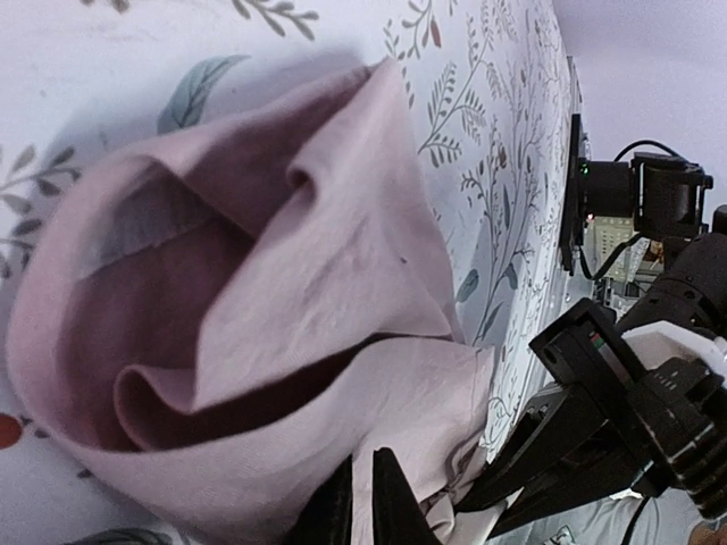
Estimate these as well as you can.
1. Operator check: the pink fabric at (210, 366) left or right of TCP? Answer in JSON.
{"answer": "left"}
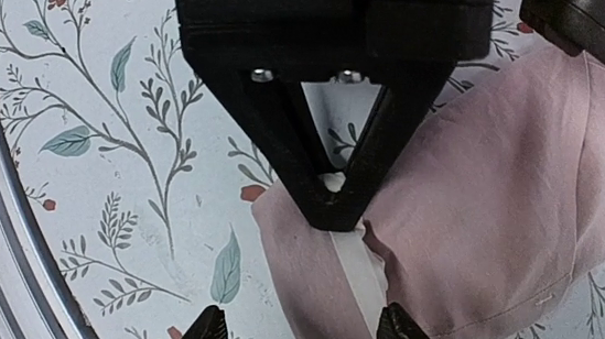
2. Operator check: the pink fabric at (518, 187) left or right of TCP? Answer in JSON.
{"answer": "right"}
